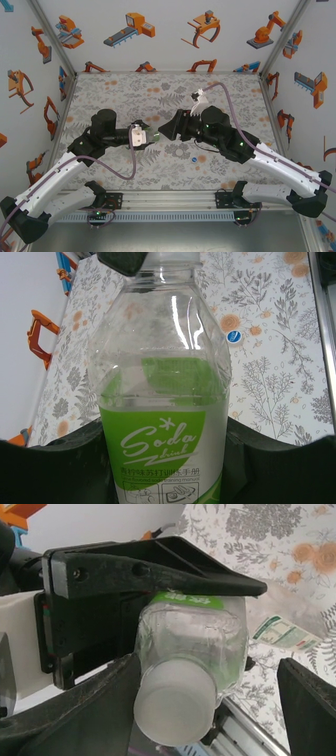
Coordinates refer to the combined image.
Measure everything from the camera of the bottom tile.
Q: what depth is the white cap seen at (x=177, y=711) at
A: 5.3 inches
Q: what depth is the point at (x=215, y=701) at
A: 5.5 inches
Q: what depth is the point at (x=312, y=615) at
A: 17.7 inches
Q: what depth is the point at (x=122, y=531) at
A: 29.7 inches
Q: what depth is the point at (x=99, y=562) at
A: 7.2 inches
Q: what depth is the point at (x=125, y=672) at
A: 5.0 inches
